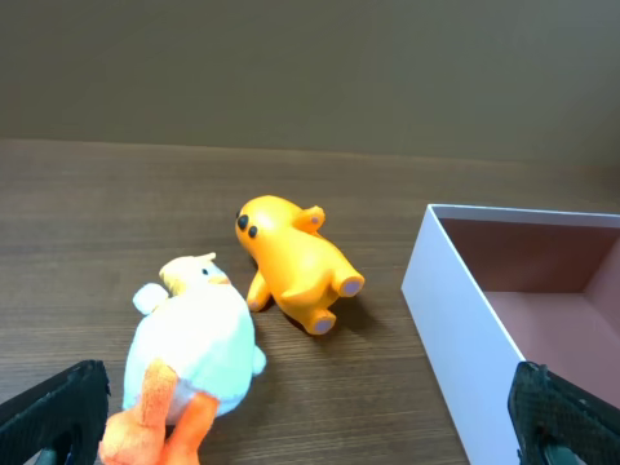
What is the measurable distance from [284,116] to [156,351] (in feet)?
1.445

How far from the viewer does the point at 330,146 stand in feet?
2.064

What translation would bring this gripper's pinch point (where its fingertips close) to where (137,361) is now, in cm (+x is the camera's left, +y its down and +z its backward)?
(9.0, 3.4, -12.5)

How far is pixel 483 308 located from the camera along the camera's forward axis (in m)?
0.250

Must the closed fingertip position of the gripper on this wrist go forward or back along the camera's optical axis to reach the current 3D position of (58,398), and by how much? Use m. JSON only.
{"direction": "back", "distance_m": 0.018}

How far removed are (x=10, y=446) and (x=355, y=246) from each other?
385 millimetres

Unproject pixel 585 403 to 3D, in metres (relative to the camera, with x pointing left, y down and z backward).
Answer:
(-0.048, 0.029, -0.071)

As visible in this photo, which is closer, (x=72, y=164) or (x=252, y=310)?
(x=252, y=310)

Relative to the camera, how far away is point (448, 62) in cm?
58.4

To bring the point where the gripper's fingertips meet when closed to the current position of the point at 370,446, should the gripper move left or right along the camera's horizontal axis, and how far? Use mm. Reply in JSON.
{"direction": "right", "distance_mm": 38}

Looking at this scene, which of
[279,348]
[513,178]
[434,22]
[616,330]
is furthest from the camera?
[513,178]

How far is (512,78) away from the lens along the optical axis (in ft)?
2.005

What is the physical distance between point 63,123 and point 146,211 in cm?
21.8

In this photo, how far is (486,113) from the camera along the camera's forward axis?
0.638m

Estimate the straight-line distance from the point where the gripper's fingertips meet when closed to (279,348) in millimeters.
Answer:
228

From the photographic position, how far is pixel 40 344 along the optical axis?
293 millimetres

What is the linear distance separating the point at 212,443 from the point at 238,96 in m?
0.446

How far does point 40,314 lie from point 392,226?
0.346m

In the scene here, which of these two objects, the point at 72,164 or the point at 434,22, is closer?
the point at 72,164

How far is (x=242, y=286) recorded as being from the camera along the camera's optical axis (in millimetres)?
371

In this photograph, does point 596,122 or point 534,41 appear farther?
point 596,122

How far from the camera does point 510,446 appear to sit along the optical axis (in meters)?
0.216

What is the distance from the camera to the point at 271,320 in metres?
0.337

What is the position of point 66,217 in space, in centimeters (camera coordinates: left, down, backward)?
(24.5, -1.5, -42.1)

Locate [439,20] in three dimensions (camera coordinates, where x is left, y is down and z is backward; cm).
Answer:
(-17.1, -28.0, -54.9)

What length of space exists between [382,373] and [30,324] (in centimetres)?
26.2

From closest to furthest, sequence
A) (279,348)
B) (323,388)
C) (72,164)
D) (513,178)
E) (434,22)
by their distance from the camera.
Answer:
(323,388) → (279,348) → (72,164) → (434,22) → (513,178)
